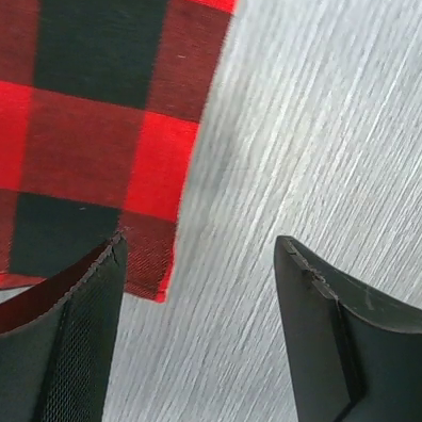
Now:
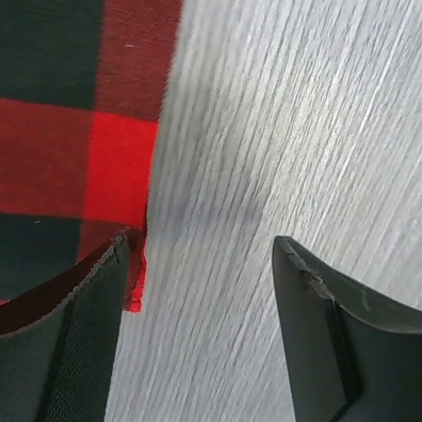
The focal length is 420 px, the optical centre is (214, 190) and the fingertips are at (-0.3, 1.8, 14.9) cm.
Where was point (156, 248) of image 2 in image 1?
[184, 236]
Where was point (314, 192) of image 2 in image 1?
[325, 192]
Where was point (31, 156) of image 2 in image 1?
[86, 147]
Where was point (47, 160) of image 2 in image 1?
[99, 151]
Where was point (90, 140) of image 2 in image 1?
[138, 135]
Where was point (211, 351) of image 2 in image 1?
[223, 335]
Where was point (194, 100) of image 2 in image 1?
[229, 106]
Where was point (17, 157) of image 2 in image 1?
[74, 147]
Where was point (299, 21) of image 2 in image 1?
[322, 44]
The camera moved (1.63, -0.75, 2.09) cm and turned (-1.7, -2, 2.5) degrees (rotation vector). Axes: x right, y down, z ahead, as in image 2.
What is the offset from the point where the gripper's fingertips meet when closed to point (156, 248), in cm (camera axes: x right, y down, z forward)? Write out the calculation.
Match in image 1: (184, 236)
Lens distortion: small
With the camera's turn undone = (184, 236) rotated by (1.7, 2, -2.5) degrees = (201, 224)
Disparity in x = 201 - 156 = 45 px
Pixels from centre = 201 - 214 = -13 px
Depth = (focal length * move right - pixels from centre * move ahead) / disparity = (420 * 1.63 - (-13) * 2.09) / 45 = (684.6 - (-27.17)) / 45 = 711.77 / 45 = 15.8 cm
Right of the camera = (x - centre x) * depth / focal length = (156 - 214) * 15.8 / 420 = -2.2 cm
Down from the camera = (y - centre y) * depth / focal length = (248 - 190) * 15.8 / 420 = 2.2 cm
Offset = (right, down, depth) - fingertips = (-2.2, 2.2, 15.8) - (-0.3, 1.8, 14.9) = (-1.9, 0.4, 0.9) cm
Between the fingers? yes
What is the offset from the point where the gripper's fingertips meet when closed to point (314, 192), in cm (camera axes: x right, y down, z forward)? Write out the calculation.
Match in image 1: (325, 192)
Lens distortion: small
With the camera's turn undone = (325, 192) rotated by (1.7, 2, -2.5) degrees = (341, 174)
Disparity in x = 341 - 314 = 27 px
Pixels from centre = 341 - 214 = 127 px
Depth = (focal length * move right - pixels from centre * move ahead) / disparity = (420 * 1.63 - 127 * 2.09) / 27 = (684.6 - 265.43) / 27 = 419.17 / 27 = 15.5 cm
Right of the camera = (x - centre x) * depth / focal length = (314 - 214) * 15.5 / 420 = 3.7 cm
Down from the camera = (y - centre y) * depth / focal length = (192 - 190) * 15.5 / 420 = 0.1 cm
Offset = (right, down, depth) - fingertips = (3.7, 0.1, 15.5) - (-0.3, 1.8, 14.9) = (4.0, -1.7, 0.6) cm
Between the fingers? no
